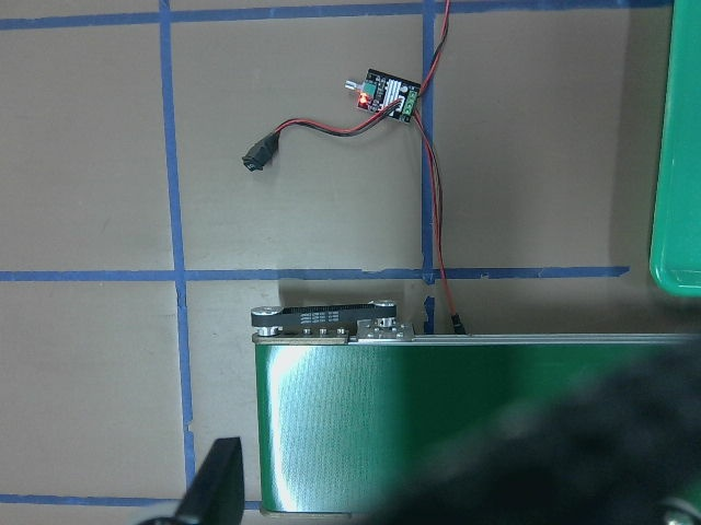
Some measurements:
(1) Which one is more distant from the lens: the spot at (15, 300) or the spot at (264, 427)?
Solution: spot at (15, 300)
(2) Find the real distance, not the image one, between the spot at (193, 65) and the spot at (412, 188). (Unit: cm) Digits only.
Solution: 23.3
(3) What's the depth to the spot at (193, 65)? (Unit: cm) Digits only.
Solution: 47.0
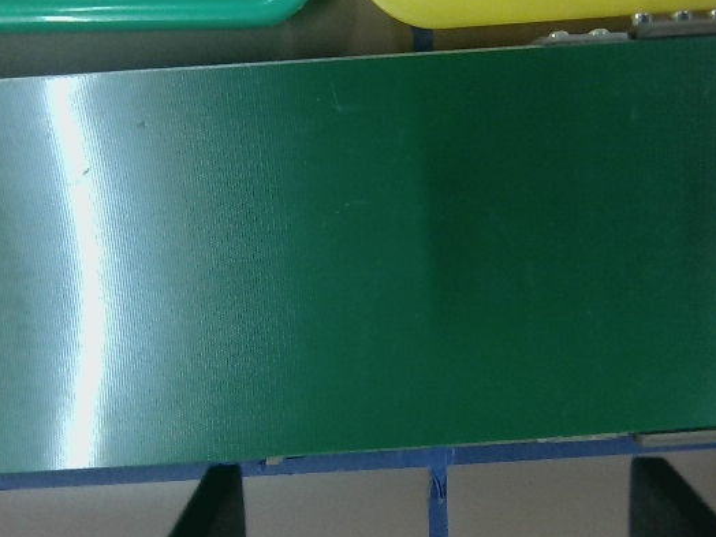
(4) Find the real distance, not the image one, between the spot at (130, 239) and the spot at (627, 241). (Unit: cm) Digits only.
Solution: 18.5
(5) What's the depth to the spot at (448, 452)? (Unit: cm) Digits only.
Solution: 32.7
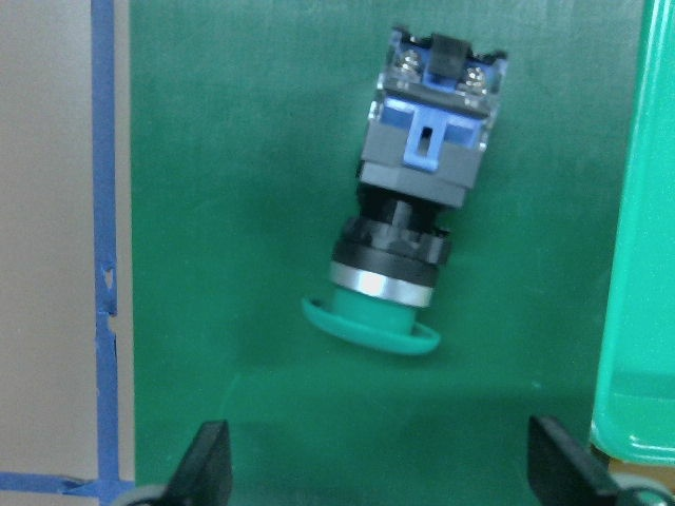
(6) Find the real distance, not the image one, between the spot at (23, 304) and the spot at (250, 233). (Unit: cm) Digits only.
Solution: 13.8
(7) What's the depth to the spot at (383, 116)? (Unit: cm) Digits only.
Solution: 15.0
